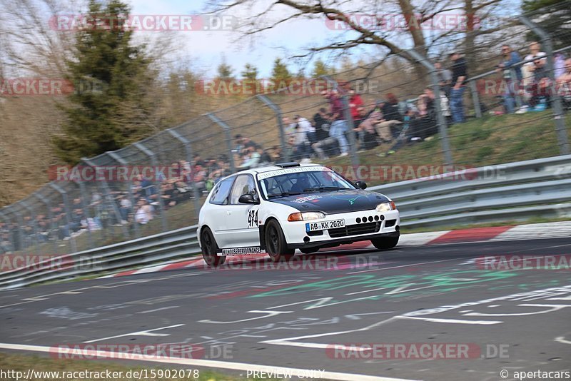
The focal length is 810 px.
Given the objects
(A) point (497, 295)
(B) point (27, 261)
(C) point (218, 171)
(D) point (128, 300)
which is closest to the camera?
(A) point (497, 295)

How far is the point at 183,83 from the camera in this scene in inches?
1439

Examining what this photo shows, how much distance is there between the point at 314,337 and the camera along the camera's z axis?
553 cm

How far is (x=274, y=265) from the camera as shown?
11328 millimetres

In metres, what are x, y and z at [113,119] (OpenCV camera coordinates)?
(-7.32, -3.03, 34.50)

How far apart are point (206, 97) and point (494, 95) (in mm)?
26414

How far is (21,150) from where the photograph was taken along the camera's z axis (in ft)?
138

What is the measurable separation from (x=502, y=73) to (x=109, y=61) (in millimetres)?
26433

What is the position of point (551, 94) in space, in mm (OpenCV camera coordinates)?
(3716, -1342, 11305)

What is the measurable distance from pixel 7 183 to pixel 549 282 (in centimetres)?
3814

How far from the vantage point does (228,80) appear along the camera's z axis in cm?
4716

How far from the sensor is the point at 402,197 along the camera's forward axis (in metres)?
14.0

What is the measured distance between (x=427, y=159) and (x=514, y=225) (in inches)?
81.3

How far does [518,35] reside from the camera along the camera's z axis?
39.0ft

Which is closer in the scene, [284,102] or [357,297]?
[357,297]

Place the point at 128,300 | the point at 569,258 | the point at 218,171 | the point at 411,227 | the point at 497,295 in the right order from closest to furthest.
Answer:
the point at 497,295, the point at 569,258, the point at 128,300, the point at 411,227, the point at 218,171

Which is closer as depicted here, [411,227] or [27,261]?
[411,227]

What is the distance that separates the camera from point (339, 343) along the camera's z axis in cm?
523

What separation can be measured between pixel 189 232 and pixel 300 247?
267 inches

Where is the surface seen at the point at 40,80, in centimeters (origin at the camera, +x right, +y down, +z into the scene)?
(-1289, -576, 4253)

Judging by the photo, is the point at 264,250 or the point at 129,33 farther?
the point at 129,33

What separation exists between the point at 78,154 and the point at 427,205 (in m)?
24.5

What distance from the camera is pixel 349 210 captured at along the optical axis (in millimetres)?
10977
